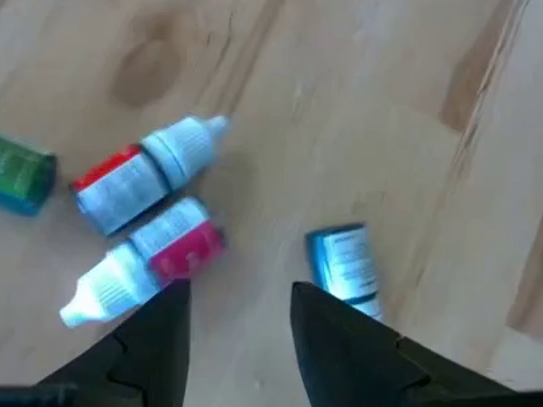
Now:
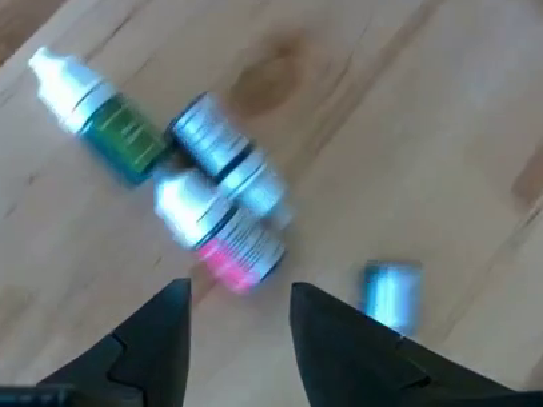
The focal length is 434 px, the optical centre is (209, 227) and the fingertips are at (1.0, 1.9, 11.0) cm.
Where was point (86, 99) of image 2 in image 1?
out of view
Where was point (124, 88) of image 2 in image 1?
out of view
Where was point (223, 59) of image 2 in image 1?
[93, 58]
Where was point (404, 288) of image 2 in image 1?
[355, 244]
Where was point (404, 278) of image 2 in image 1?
[353, 232]
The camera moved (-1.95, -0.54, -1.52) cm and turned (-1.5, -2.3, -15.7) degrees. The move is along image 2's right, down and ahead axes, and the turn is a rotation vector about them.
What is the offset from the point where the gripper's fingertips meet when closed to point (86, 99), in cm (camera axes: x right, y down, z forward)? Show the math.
Same point in image 1: out of view, so can't triangulate
Estimated depth ≈ 12.6 cm
Right of the camera = (x - centre x) · depth / focal length = (86 - 209) · 12.6 / 434 = -3.6 cm
Down from the camera = (y - centre y) · depth / focal length = (99 - 227) · 12.6 / 434 = -3.7 cm
From the fingertips = (right, down, depth) - fingertips = (-3.6, -3.7, 12.6) - (1.0, 1.9, 11.0) = (-4.6, -5.6, 1.6) cm
Would closing now pinch that exact spot? no
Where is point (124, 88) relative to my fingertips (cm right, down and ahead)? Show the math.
Same point in image 1: out of view, so can't triangulate
Estimated depth ≈ 14.2 cm
Right of the camera = (x - centre x) · depth / focal length = (124 - 209) · 14.2 / 434 = -2.8 cm
Down from the camera = (y - centre y) · depth / focal length = (88 - 227) · 14.2 / 434 = -4.5 cm
From the fingertips = (right, down, depth) - fingertips = (-2.8, -4.5, 14.2) - (1.0, 1.9, 11.0) = (-3.8, -6.4, 3.2) cm
Would closing now pinch that exact spot? no
